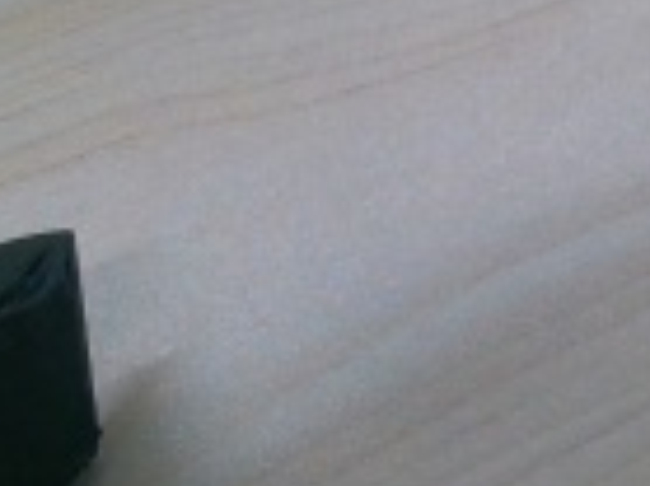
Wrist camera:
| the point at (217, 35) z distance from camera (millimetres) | 126 |
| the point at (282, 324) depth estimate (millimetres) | 108 |
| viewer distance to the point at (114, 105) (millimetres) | 123 |
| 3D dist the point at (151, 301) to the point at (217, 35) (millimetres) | 36 |
